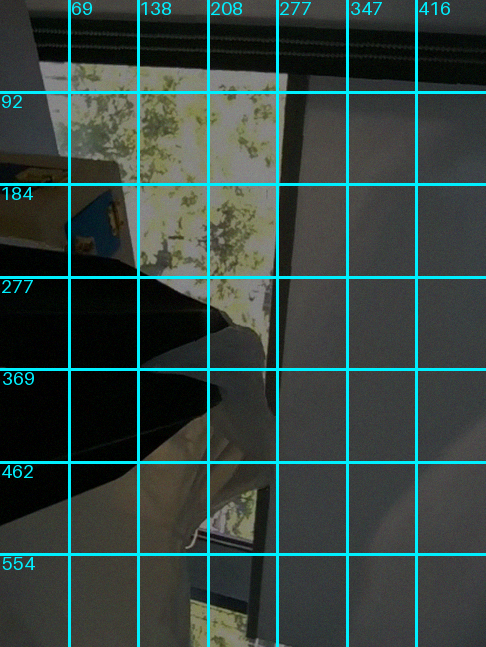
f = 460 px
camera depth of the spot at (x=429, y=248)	56.7 cm
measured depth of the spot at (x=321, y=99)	51.8 cm
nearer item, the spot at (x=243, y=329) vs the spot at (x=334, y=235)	The spot at (x=243, y=329)
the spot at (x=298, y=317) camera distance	67.7 cm
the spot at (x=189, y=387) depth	7.2 cm
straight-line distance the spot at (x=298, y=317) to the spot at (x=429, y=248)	20.6 cm
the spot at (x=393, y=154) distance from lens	53.2 cm
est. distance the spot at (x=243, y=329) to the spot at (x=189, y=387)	1.9 cm
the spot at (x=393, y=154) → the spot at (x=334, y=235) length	12.2 cm
